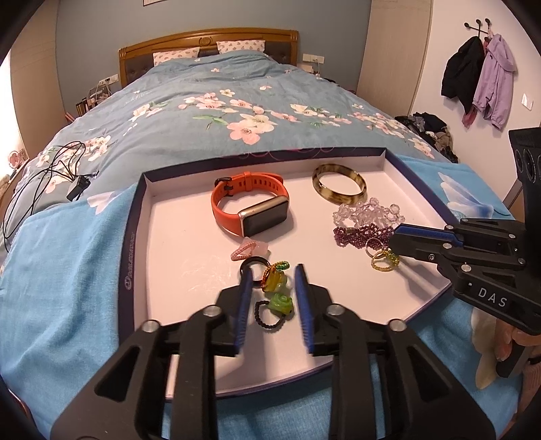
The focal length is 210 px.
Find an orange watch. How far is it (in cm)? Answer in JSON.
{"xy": [258, 217], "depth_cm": 15.6}
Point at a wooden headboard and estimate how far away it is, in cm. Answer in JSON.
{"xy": [280, 49], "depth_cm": 153.8}
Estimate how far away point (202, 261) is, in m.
0.148
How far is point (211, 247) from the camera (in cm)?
15.7
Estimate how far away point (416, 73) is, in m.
1.204
